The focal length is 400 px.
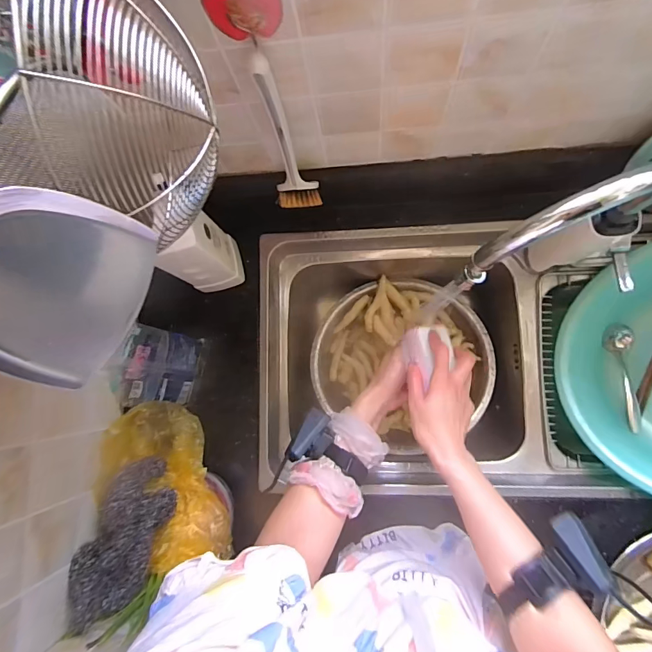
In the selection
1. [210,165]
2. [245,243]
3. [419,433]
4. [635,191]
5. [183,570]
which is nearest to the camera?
[210,165]

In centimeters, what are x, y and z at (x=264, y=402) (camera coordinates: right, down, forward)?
(-10.1, 12.5, 65.5)

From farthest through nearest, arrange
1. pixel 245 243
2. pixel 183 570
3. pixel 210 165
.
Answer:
pixel 245 243
pixel 183 570
pixel 210 165

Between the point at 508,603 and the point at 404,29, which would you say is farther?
the point at 508,603

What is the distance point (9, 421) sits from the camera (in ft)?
1.306

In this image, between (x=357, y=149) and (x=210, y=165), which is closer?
(x=210, y=165)

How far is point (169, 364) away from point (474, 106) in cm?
53.2

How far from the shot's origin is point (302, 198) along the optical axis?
0.548m

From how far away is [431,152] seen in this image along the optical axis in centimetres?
54.8

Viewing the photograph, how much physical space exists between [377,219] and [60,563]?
62.8cm

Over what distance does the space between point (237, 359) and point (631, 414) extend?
0.657 meters

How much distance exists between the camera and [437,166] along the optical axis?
0.585 metres

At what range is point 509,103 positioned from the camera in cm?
45.1

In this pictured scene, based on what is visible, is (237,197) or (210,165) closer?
(210,165)

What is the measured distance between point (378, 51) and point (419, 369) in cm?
36.2

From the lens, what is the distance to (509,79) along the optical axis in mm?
415

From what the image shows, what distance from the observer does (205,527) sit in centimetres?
55.1

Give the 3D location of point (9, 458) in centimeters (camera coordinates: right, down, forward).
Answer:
(-30.6, 12.8, 38.9)

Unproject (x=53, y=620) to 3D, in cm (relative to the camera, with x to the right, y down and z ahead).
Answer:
(-29.7, 32.1, 43.9)

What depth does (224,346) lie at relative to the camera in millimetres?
675

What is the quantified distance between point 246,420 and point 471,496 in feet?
1.175

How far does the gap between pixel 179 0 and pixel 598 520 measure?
0.785 meters

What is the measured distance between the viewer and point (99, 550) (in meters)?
0.487
